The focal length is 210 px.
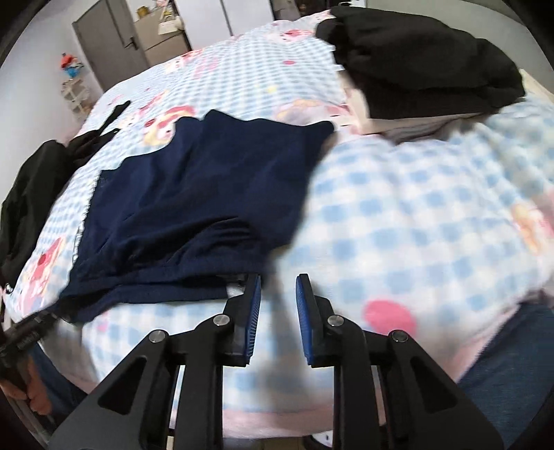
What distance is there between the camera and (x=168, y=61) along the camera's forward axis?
816 millimetres

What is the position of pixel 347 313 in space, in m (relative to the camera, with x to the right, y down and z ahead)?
(0.043, 0.052, 0.115)

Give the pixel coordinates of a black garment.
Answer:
(426, 59)

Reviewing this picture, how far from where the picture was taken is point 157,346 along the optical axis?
0.060m

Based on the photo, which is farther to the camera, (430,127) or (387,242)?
(430,127)

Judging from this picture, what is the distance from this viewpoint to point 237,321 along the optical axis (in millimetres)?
80

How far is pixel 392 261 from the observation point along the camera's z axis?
0.120 meters

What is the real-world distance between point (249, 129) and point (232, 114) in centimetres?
10.6

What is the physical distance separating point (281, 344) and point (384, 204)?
0.120m

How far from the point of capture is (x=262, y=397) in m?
0.105

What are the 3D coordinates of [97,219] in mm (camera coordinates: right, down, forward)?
(-237, -9, 210)

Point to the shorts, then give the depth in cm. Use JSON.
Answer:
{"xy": [207, 193], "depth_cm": 17.7}

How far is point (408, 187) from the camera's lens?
0.477 ft

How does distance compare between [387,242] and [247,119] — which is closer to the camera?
[387,242]

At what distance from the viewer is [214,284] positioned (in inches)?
5.66

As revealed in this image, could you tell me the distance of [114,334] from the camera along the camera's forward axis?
0.134 m

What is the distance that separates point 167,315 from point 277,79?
1.411 ft

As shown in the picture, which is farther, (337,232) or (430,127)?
(430,127)

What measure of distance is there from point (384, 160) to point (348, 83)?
0.158 meters
